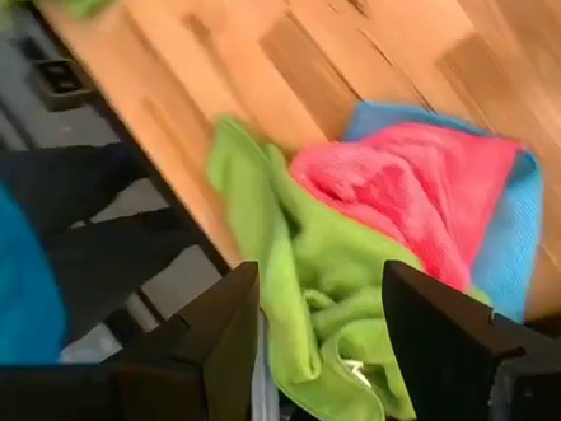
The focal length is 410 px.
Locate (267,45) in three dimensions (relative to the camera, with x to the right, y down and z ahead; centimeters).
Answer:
(-1.0, -13.2, 32.7)

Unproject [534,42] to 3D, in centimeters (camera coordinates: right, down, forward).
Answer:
(15.4, -10.1, 24.3)

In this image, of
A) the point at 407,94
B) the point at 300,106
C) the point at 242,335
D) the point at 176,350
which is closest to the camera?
the point at 176,350

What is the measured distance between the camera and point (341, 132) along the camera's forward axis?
32.4 cm

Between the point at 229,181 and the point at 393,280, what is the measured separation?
0.269 metres

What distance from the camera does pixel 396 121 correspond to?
0.291 m

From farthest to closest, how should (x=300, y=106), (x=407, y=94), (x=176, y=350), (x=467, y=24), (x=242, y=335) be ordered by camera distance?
(x=300, y=106)
(x=407, y=94)
(x=467, y=24)
(x=242, y=335)
(x=176, y=350)

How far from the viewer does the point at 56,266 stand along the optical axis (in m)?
0.667

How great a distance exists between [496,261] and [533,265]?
3.1 cm

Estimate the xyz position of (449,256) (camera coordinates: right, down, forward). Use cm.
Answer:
(11.6, 3.1, 28.0)

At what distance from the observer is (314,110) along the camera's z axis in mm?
328

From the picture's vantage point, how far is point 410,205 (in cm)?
28.1

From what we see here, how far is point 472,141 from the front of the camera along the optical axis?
0.880 ft

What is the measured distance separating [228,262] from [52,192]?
448mm

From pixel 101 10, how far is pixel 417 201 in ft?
1.140

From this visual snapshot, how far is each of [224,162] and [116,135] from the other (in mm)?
166

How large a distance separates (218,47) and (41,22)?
0.231 metres

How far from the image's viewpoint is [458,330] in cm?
6.8

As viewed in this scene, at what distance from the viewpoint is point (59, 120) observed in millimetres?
1709

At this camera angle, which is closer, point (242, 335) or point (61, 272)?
point (242, 335)

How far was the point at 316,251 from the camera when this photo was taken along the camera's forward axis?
12.02 inches

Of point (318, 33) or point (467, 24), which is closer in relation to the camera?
point (467, 24)
